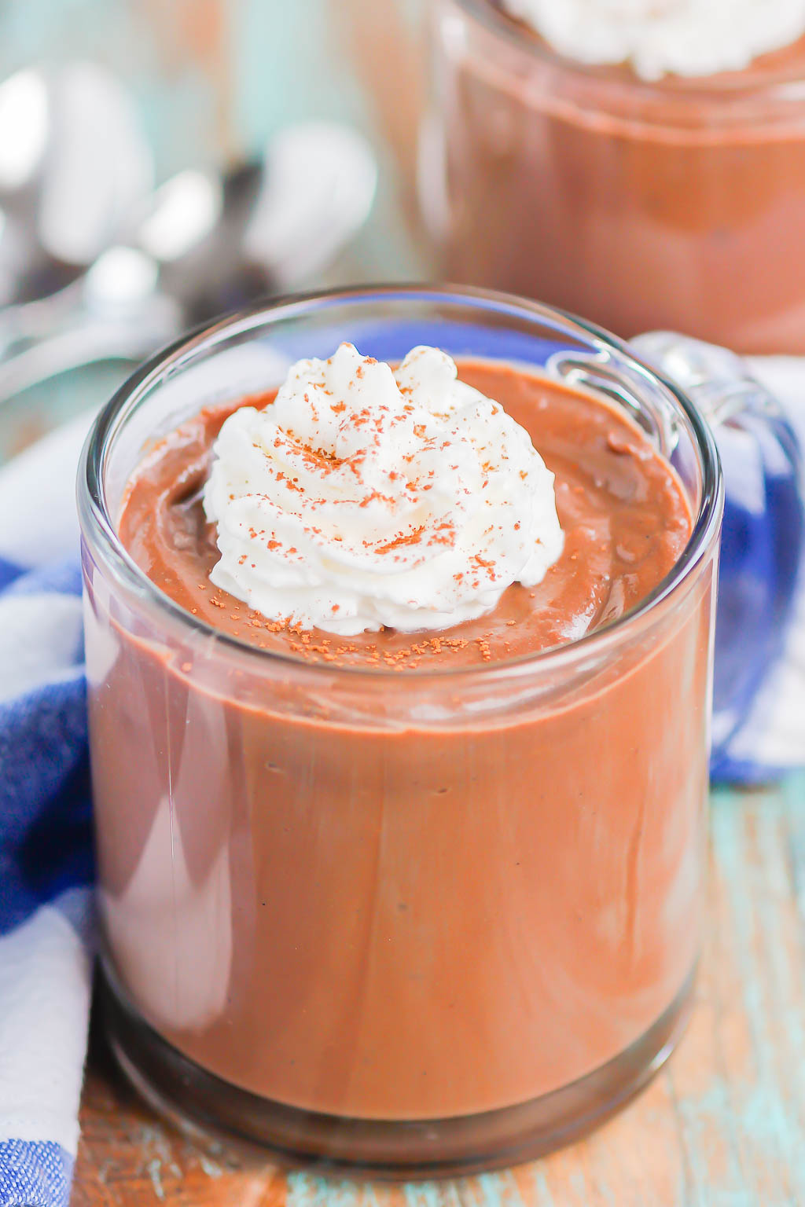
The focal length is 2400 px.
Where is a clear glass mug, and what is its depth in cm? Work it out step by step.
Position in the image: (398, 812)
Opposite edges: (374, 294), (410, 1175)
Apparent size = sqrt((410 - 374)^2 + (1175 - 294)^2) = 882 px
True size: about 11.3 cm
Depth = focal length * true size / apparent size = 2400 * 11.3 / 882 = 30.7 cm
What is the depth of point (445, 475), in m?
0.310
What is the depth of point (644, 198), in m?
0.427
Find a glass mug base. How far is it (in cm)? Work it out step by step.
Position in the image: (365, 1135)
Opposite edges: (130, 1082), (617, 1110)
Apparent size = sqrt((617 - 130)^2 + (1110 - 1082)^2) = 488 px
True size: about 6.7 cm
Depth = focal length * true size / apparent size = 2400 * 6.7 / 488 = 33.0 cm
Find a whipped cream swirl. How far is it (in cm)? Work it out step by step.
Position in the image: (378, 499)
Opposite edges: (204, 497), (554, 501)
Apparent size = sqrt((554 - 204)^2 + (501 - 497)^2) = 350 px
True size: about 4.5 cm
Depth = focal length * true size / apparent size = 2400 * 4.5 / 350 = 30.9 cm
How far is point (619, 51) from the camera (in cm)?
42.5
